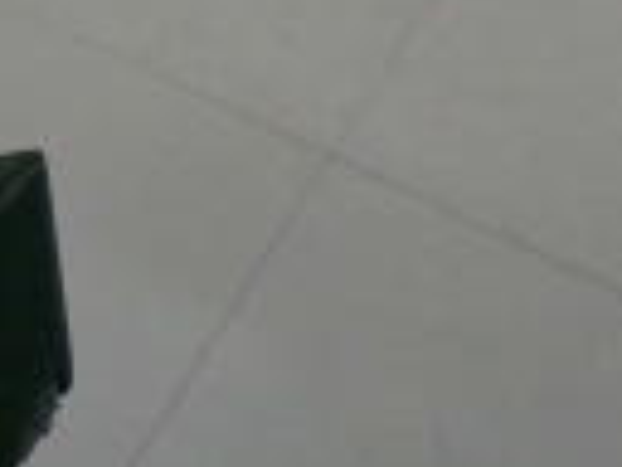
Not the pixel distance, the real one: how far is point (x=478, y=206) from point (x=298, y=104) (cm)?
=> 4.4 cm
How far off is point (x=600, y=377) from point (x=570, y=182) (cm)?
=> 3.8 cm
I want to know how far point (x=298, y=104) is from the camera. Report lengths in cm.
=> 21.9 cm
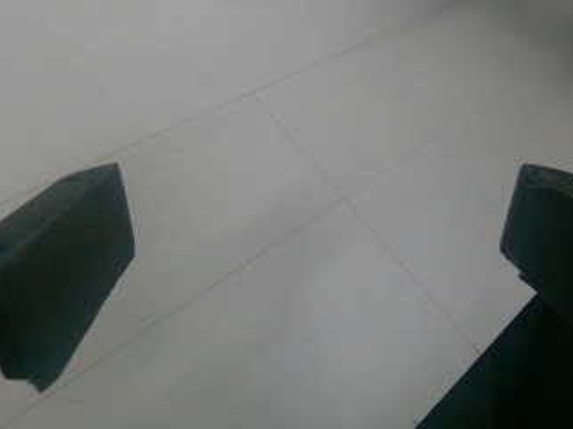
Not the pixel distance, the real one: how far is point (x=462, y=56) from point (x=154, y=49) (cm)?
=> 23.0 cm
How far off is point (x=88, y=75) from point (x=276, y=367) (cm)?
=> 20.2 cm
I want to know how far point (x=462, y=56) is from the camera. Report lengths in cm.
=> 30.2 cm
